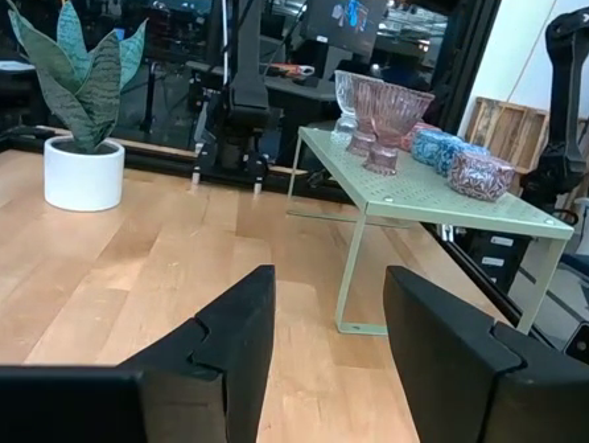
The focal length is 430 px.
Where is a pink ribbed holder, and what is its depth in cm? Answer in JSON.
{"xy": [480, 172], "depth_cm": 43.1}
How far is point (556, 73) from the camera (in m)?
0.792
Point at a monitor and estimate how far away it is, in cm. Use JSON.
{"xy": [342, 20], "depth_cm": 129.4}
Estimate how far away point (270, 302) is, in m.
0.088
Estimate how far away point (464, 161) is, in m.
0.440
